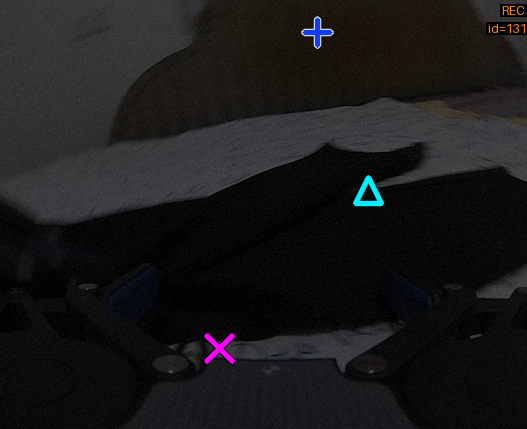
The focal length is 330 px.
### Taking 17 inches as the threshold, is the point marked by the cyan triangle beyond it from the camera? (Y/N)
N

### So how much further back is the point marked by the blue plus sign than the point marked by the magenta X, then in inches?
40.0 inches

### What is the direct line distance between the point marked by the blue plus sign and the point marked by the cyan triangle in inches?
44.6 inches

